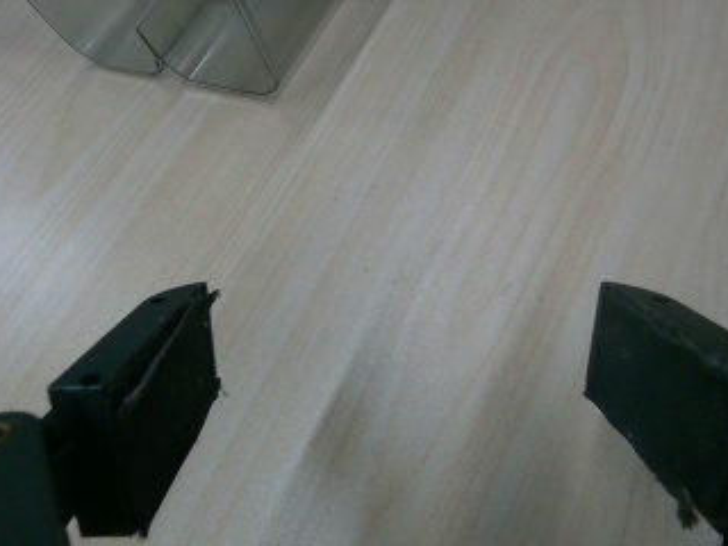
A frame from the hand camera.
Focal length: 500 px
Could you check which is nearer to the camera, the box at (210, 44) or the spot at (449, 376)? It looks like the spot at (449, 376) is nearer.
